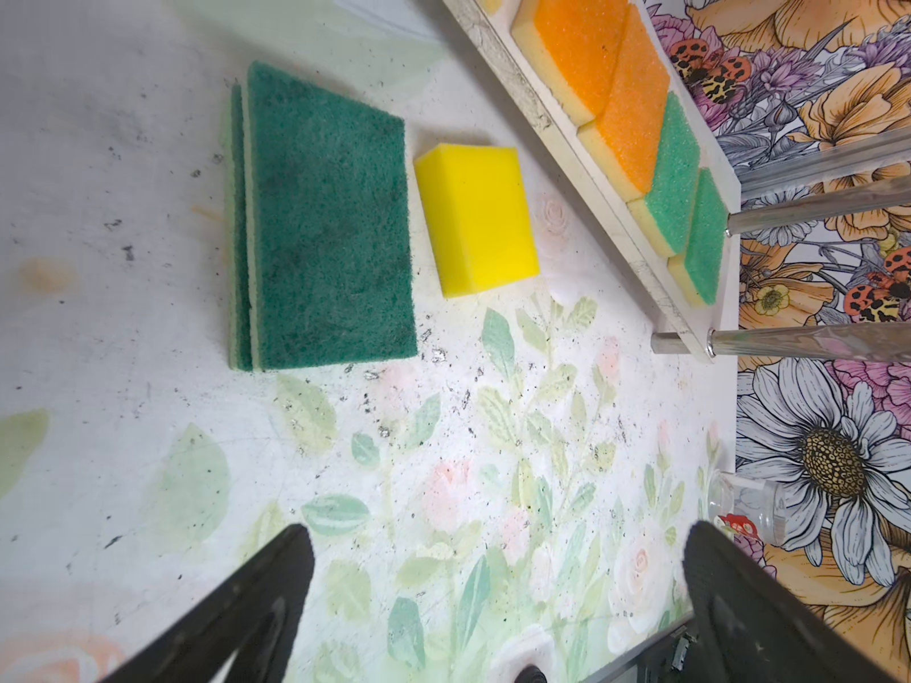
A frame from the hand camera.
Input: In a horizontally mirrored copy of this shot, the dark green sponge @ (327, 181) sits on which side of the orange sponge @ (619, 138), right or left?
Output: Right
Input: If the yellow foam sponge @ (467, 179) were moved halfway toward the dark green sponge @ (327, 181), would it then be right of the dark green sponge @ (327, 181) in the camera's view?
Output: Yes
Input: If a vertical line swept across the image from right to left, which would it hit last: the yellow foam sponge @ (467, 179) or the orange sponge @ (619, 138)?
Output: The yellow foam sponge
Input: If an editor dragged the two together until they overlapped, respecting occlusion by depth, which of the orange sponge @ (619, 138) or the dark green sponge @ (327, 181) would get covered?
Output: The orange sponge
